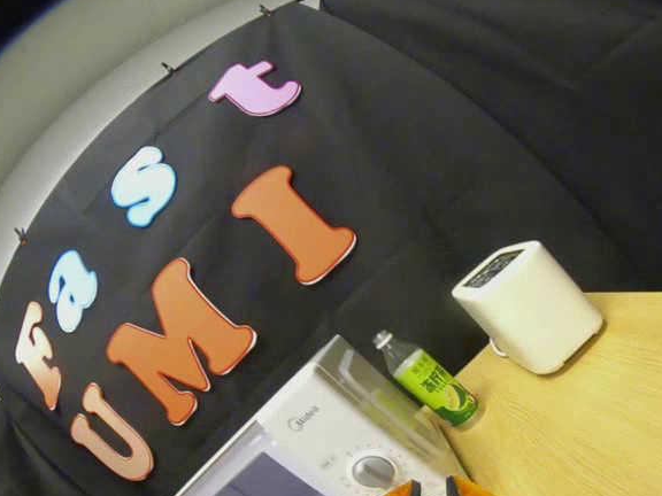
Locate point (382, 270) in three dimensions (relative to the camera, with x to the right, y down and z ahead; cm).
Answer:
(10.9, 5.4, 78.3)

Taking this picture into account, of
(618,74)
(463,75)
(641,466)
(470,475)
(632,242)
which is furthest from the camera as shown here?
(463,75)

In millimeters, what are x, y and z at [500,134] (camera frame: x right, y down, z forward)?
(390, -337, 807)

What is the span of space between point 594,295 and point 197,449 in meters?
0.972

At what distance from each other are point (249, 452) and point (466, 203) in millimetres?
703

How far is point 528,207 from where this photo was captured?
0.765 m

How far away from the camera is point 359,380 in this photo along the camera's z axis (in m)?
0.388

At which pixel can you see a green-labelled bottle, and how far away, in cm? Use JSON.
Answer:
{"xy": [430, 380], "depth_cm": 45.7}

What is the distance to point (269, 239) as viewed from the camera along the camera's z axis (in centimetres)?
83.0

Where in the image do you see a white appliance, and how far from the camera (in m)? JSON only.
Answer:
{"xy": [528, 305], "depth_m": 0.383}

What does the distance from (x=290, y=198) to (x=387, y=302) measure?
1.146 feet

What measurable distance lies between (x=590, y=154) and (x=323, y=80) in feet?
2.252

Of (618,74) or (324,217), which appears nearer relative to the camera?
(618,74)

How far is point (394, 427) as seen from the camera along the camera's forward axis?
32.0 cm

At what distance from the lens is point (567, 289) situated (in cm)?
38.2

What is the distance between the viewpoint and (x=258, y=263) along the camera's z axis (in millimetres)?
823

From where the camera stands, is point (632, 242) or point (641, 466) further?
point (632, 242)

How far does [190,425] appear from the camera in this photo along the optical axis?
2.562 feet

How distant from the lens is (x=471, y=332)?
0.730m
